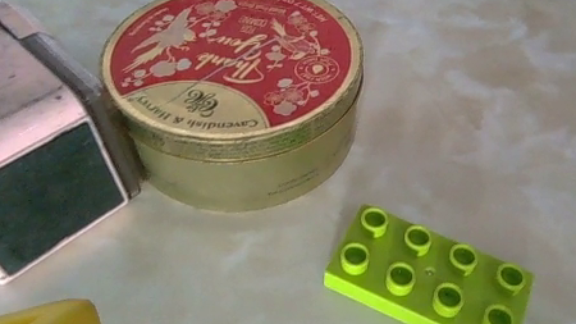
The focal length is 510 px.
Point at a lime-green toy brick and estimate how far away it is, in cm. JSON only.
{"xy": [433, 283], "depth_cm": 16.2}
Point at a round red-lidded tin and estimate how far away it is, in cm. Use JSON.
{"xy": [234, 91], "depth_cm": 17.8}
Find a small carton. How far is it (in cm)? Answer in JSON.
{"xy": [17, 156], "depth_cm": 13.8}
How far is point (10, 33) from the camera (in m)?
0.163
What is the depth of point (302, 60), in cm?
19.1
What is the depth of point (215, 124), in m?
0.167
